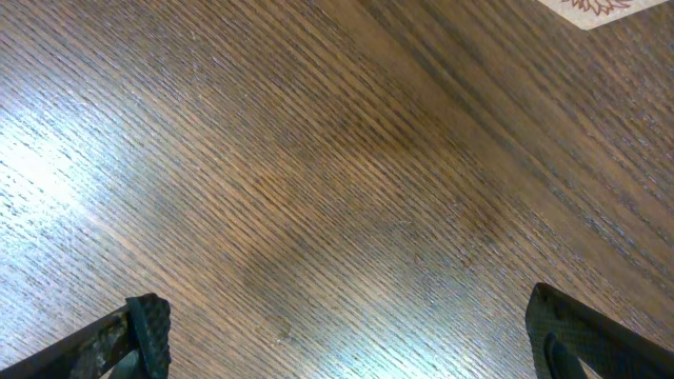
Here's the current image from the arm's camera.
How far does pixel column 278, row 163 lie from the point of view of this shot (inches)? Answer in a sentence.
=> It's 4.3 inches away.
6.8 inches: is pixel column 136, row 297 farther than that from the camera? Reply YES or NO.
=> NO
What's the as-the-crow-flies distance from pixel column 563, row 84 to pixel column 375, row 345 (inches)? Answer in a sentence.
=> The distance is about 4.1 inches.
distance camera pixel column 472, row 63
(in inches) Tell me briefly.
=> Around 4.0 inches.
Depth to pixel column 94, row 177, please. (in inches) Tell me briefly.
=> Maybe 4.4 inches.
